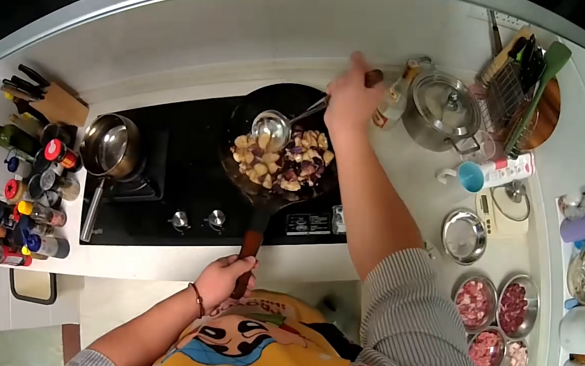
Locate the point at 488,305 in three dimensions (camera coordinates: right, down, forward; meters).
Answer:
(0.570, 0.322, 0.708)

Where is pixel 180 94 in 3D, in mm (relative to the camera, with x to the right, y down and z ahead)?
(-332, -275, 881)

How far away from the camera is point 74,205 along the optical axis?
0.798 metres

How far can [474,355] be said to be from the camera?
26.04 inches

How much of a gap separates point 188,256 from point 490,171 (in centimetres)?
87.5

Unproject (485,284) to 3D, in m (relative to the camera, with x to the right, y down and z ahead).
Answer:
(0.556, 0.264, 0.725)

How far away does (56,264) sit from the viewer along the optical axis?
2.545 feet

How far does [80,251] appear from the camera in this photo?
0.753m

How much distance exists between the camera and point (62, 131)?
32.94 inches

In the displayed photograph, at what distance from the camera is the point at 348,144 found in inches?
17.66

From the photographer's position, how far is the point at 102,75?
963 mm

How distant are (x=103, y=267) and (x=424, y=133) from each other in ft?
3.296

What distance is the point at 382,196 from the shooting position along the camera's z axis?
42.2 cm

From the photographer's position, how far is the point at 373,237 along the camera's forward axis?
1.351 ft
